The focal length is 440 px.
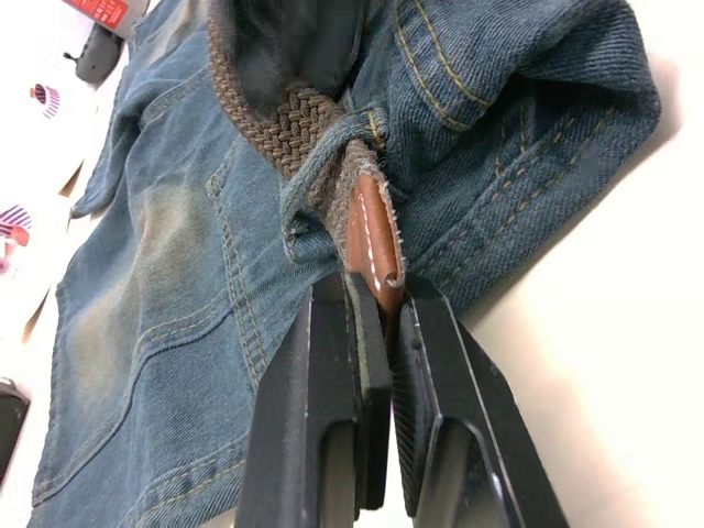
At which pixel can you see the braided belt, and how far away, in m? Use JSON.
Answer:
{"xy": [373, 235], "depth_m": 0.092}

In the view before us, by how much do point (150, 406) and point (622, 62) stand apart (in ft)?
0.715

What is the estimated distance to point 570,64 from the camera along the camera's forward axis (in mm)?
93

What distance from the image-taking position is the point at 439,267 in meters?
0.112

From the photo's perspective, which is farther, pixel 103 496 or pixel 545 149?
pixel 103 496

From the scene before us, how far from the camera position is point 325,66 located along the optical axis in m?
0.141

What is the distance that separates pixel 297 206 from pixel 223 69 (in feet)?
0.173

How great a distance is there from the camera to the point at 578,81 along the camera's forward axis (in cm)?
10.1

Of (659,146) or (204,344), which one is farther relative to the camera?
(204,344)

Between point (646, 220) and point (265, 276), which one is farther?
point (265, 276)

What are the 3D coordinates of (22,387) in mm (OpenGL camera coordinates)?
(-330, -125, -429)

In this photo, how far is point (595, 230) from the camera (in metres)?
0.092

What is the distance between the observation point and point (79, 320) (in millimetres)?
327

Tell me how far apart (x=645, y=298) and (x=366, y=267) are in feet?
0.179

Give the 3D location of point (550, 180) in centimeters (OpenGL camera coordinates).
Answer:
(4.7, 1.9, -10.1)

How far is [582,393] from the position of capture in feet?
0.276

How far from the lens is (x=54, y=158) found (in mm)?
545

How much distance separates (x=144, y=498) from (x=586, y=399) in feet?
0.577
